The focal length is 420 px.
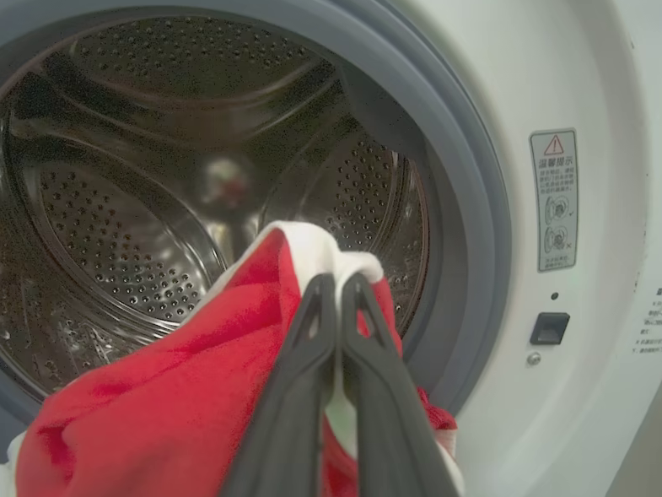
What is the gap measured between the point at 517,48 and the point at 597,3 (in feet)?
0.120

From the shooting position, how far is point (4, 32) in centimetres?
13.9

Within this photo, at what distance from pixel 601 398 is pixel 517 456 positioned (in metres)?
0.067

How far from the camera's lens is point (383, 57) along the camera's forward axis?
156mm

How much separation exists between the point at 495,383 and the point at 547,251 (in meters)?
0.090

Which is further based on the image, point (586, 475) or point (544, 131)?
point (586, 475)

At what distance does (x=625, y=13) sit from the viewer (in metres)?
0.163

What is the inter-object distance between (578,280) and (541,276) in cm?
2.6

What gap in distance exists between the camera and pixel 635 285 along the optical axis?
0.748 feet

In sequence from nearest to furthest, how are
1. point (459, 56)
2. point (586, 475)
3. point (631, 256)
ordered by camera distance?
point (459, 56)
point (631, 256)
point (586, 475)

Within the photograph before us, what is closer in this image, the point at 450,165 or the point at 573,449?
the point at 450,165

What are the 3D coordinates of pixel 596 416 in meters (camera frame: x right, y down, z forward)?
(0.171, 0.108, 0.267)

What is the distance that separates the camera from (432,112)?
0.172 m

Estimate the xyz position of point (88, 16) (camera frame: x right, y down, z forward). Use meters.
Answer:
(-0.090, -0.086, 0.144)

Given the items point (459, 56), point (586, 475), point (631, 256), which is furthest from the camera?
point (586, 475)

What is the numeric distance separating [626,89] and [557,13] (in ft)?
0.164

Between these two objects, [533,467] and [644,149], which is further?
[533,467]

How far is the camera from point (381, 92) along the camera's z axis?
186mm

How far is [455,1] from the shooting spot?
0.157 meters

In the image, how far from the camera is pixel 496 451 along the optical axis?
0.283 metres

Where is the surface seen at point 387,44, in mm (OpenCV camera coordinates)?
(22, -80, 156)

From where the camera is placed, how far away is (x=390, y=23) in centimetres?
15.2

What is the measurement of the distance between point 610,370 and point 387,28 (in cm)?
23.9
